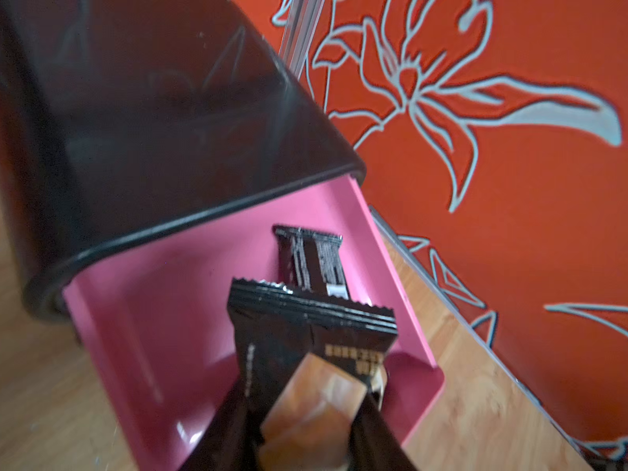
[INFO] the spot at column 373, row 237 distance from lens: 19.6 cm
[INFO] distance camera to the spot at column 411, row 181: 43.7 cm
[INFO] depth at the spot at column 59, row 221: 9.5 cm
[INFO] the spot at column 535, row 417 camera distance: 35.4 cm
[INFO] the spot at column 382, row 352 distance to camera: 7.9 cm
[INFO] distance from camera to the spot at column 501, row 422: 33.3 cm
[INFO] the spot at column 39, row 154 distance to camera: 10.3 cm
